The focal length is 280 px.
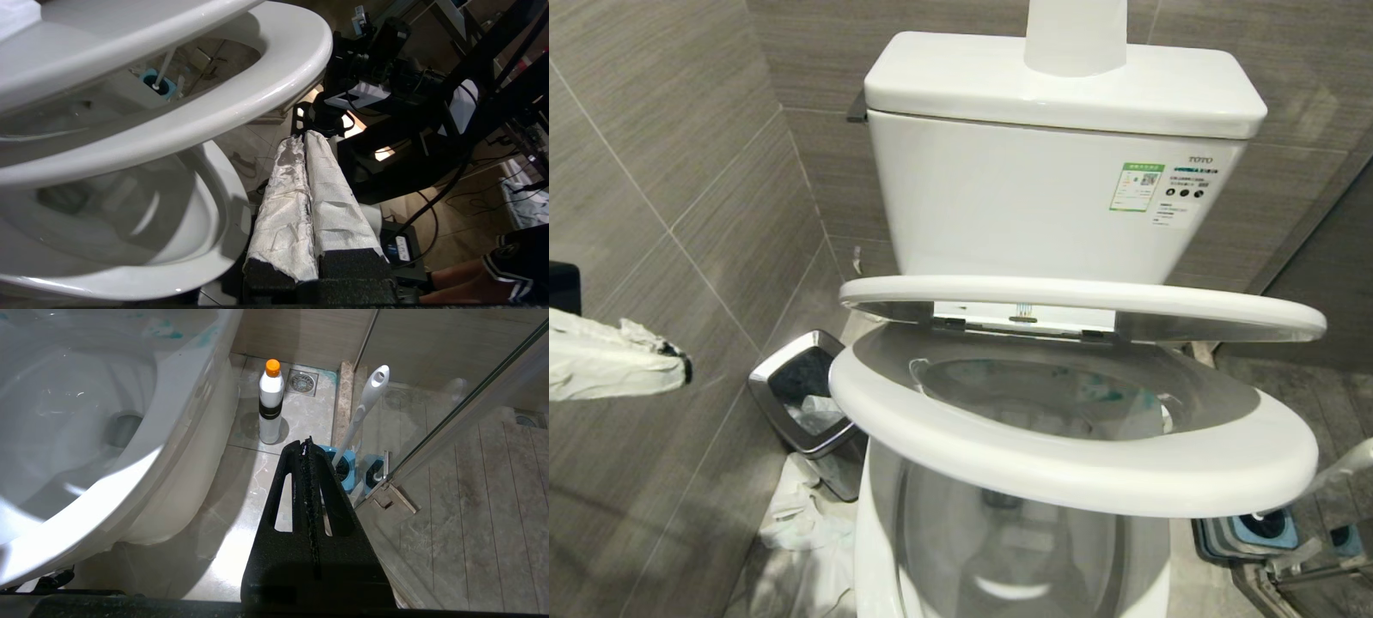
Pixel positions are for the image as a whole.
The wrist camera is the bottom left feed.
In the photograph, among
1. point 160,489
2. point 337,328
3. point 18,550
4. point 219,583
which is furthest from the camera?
point 337,328

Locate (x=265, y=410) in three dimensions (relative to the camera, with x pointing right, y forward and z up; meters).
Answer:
(-0.024, 0.680, 0.139)

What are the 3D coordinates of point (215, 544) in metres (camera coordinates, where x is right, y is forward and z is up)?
(-0.153, 0.694, -0.190)

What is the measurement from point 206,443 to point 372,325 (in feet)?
1.776

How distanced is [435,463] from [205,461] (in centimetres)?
50.5

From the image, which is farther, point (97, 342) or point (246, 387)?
point (246, 387)

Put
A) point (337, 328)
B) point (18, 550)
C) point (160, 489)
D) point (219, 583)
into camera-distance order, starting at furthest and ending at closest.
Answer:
point (337, 328) → point (219, 583) → point (160, 489) → point (18, 550)

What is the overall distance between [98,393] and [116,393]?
0.032 meters

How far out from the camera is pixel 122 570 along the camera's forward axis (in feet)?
2.163

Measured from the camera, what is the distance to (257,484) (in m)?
0.764

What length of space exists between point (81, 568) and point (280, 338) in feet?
2.736

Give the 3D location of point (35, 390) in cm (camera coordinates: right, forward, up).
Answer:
(-42.0, 47.8, 13.6)

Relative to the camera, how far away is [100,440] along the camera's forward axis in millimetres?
545

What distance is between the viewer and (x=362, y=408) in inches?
16.42

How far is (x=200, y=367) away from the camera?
409 millimetres

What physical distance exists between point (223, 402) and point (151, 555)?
16.66 inches

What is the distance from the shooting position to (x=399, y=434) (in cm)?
41.0

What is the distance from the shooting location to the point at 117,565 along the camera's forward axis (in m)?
0.665

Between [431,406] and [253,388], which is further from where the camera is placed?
[253,388]

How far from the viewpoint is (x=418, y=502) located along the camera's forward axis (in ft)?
1.303

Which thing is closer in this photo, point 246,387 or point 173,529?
point 173,529

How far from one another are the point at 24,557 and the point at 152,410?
0.214 m

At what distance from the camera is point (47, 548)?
11.43 inches
